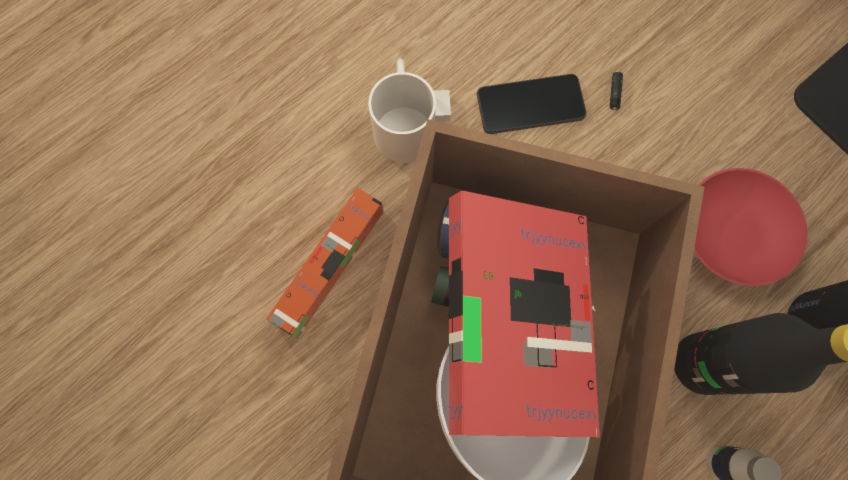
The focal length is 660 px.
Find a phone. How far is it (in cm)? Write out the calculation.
Pixel: (531, 103)
Edges: (480, 111), (582, 96)
Span in the image = sqrt((582 - 480)**2 + (111 - 96)**2) = 103 px
Physical span ~ 14.0 cm
Distance = focal length * physical span / span in the image = 660 * 14.0 / 103 = 89.7 cm
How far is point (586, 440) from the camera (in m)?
0.67
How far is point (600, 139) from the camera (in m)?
0.89
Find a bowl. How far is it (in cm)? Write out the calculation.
Pixel: (749, 227)
Edges: (747, 285), (756, 170)
Span in the image = sqrt((756 - 747)**2 + (285 - 170)**2) = 115 px
Physical span ~ 15.0 cm
Distance = focal length * physical span / span in the image = 660 * 15.0 / 115 = 86.1 cm
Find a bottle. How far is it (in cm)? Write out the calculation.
Pixel: (759, 356)
Edges: (760, 317), (762, 393)
Span in the image = sqrt((762 - 760)**2 + (393 - 317)**2) = 76 px
Physical span ~ 7.6 cm
Distance = focal length * physical span / span in the image = 660 * 7.6 / 76 = 66.0 cm
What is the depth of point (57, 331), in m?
0.82
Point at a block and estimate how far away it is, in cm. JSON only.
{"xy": [442, 105], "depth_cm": 87.7}
